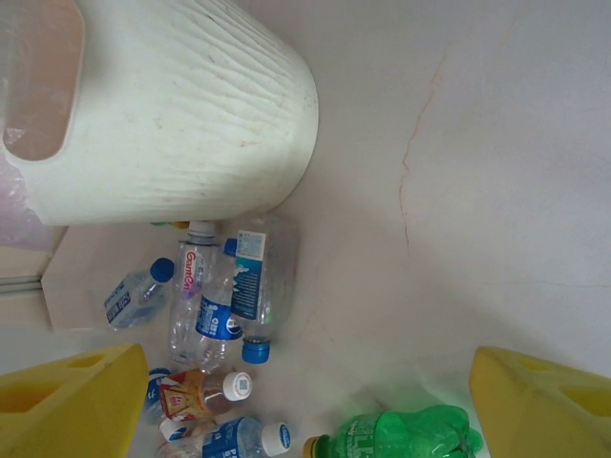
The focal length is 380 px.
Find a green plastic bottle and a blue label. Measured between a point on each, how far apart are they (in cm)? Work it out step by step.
Green plastic bottle: at (435, 431), depth ~ 28.5 cm
Blue label: at (215, 323), depth ~ 42.1 cm
Gap across the image ~ 20.6 cm
Depth gap = 42.1 - 28.5 = 13.6 cm
Total distance = sqrt(gap across the image**2 + depth gap**2) = sqrt(20.6**2 + 13.6**2) = 24.7 cm
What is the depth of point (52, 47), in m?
0.187
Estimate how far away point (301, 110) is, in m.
0.370
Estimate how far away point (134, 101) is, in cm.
23.1
